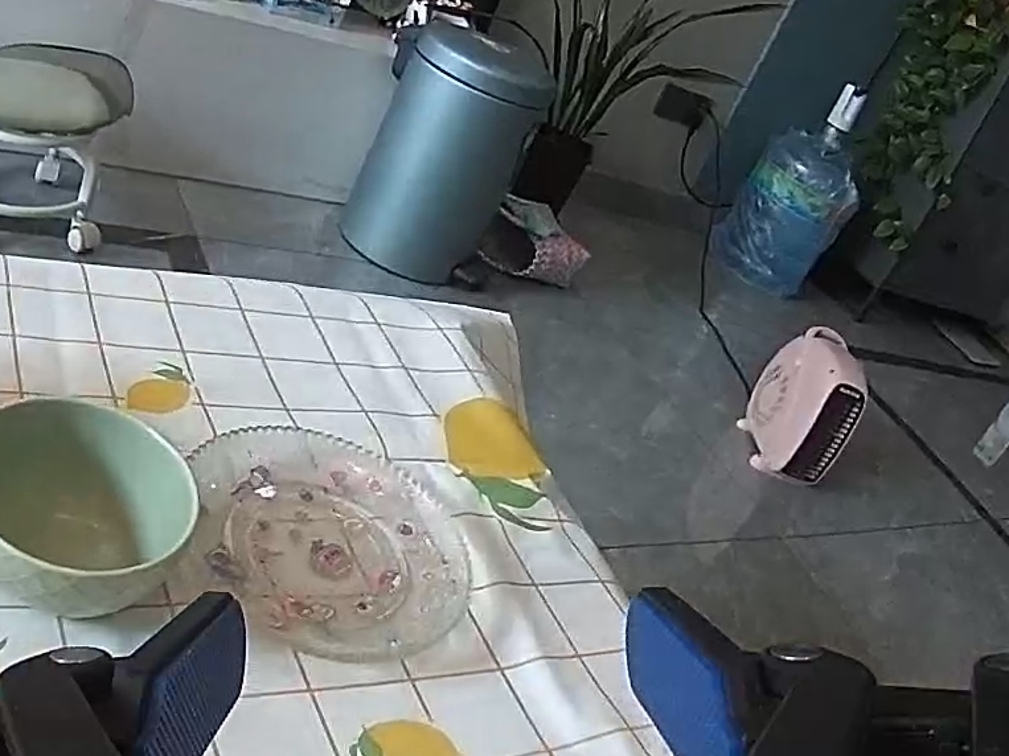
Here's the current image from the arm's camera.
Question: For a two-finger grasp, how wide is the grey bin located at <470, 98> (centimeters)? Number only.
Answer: 22

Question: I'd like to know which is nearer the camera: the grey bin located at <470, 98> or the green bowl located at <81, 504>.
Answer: green bowl

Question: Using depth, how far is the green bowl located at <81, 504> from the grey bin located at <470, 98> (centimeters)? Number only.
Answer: 117

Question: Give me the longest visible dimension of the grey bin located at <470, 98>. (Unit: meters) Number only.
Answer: 0.41

